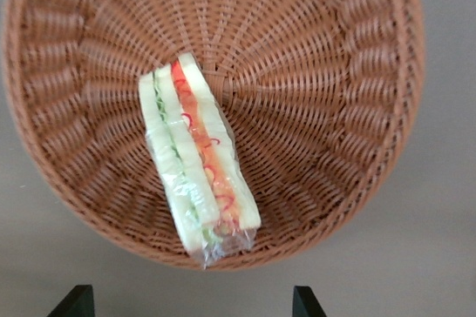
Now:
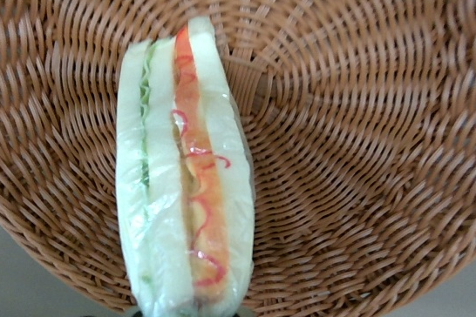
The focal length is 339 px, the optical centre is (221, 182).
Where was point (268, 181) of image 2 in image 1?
[245, 151]
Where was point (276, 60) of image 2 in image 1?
[232, 67]
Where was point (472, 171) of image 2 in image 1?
[374, 117]
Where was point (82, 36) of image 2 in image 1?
[104, 73]
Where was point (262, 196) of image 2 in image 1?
[243, 162]
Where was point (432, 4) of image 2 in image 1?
[327, 14]
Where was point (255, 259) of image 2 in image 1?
hidden
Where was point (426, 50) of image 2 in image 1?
[330, 44]
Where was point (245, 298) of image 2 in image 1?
hidden
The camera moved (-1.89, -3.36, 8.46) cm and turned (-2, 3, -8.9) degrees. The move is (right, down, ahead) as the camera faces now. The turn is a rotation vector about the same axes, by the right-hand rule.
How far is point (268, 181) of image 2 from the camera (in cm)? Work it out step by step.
Match in image 1: (245, 151)
Lens distortion: small
Without the rotation = (245, 151) rotated by (2, -3, 8.9) degrees = (233, 142)
Parallax in y = 142 − 181 = -39 px
Pixels from centre = 142 − 182 = -40 px
Depth = (focal length × move down − pixels from centre × move ahead) ÷ parallax = (339 × (-3.36) − (-40) × 8.46) ÷ (-39) = (-1139.04 − (-338.4)) ÷ (-39) = -800.64 ÷ (-39) = 20.5 cm
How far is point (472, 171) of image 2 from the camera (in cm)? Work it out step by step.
Match in image 1: (374, 117)
Lens distortion: small
Without the rotation = (374, 117) rotated by (2, -3, 8.9) degrees = (363, 129)
Parallax in x = 363 − 472 = -109 px
Pixels from centre = 363 − 221 = 142 px
Depth = (focal length × move right − pixels from centre × move ahead) ÷ parallax = (339 × (-1.89) − 142 × 8.46) ÷ (-109) = (-640.71 − 1201.32) ÷ (-109) = -1842.03 ÷ (-109) = 16.9 cm
